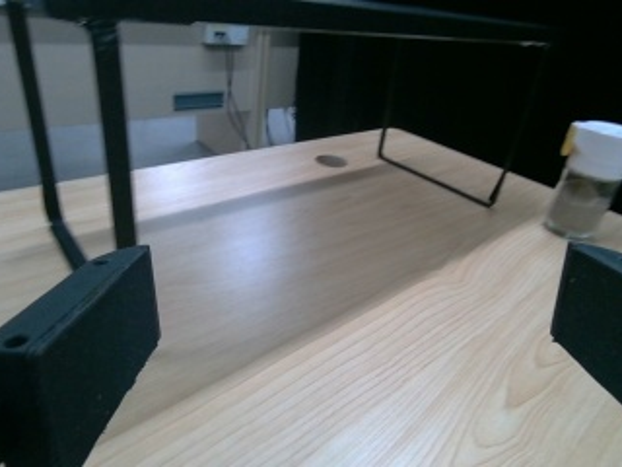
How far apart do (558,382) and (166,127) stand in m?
2.43

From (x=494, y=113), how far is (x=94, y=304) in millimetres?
1338

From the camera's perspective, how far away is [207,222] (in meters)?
0.55

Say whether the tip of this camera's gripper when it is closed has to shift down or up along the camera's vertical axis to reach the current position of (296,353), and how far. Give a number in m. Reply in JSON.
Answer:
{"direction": "down", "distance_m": 0.096}

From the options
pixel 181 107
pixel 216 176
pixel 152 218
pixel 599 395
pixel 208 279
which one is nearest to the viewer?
pixel 599 395

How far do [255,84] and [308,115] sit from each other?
32.3 centimetres

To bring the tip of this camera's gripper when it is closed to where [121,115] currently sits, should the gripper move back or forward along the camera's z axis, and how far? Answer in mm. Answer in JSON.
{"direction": "forward", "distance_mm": 118}

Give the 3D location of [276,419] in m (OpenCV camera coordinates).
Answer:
(-0.025, 0.136, 0.308)

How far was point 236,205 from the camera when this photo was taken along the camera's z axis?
59.9cm

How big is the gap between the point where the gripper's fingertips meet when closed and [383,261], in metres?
0.41

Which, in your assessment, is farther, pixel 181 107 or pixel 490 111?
pixel 181 107

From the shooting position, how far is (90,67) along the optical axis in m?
1.53

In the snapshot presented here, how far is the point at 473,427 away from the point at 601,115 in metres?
0.97

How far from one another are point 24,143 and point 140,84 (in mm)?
891

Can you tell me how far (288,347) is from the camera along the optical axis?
37.2cm

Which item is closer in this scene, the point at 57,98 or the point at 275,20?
the point at 275,20

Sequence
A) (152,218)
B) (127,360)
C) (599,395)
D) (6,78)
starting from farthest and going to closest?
(6,78) → (152,218) → (599,395) → (127,360)

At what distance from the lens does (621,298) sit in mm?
82

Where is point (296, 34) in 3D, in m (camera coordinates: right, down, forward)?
(-0.071, -0.951, 2.009)

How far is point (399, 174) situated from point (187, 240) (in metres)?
0.43

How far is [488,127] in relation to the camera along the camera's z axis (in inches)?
49.09

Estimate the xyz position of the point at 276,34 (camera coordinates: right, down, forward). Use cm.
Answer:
(-15.8, -92.2, 194.7)

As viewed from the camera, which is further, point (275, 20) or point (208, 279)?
point (208, 279)

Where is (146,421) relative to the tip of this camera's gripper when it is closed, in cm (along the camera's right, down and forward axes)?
(-12.4, 12.4, 18.0)

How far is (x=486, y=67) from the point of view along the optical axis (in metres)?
1.22

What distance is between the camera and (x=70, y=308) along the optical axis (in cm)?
6.4

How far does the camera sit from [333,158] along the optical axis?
81.2cm
